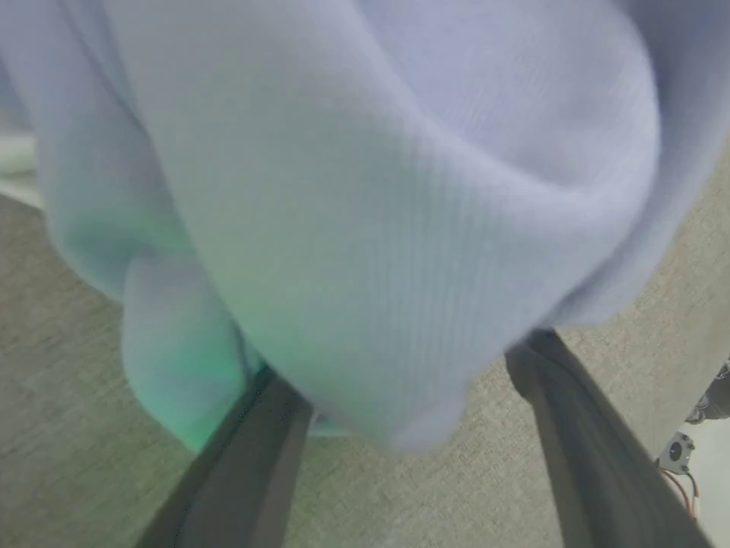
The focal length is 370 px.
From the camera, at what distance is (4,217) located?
9.0 centimetres

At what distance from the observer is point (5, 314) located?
0.089m

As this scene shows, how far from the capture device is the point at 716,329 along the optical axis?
0.605 feet

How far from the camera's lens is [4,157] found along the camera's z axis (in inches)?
3.42

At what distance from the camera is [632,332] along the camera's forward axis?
0.550 ft

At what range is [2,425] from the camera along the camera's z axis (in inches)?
3.48

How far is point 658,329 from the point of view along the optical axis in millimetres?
176
